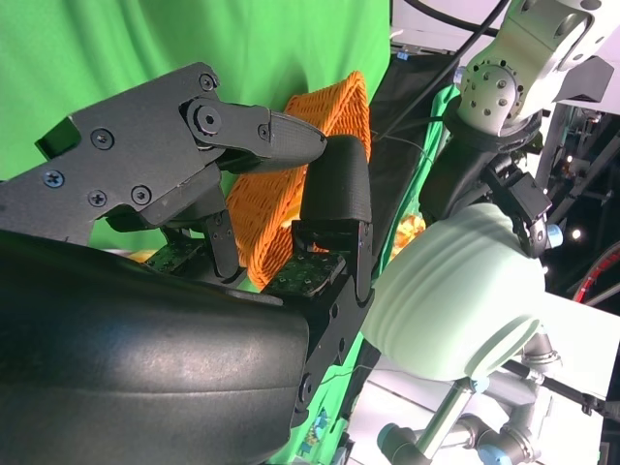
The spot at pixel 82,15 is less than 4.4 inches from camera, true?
no

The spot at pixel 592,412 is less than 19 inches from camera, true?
no

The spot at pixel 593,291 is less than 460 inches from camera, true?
yes

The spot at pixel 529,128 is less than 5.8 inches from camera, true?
no

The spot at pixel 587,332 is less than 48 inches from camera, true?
no

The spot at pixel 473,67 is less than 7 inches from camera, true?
no

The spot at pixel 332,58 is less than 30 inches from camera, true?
yes

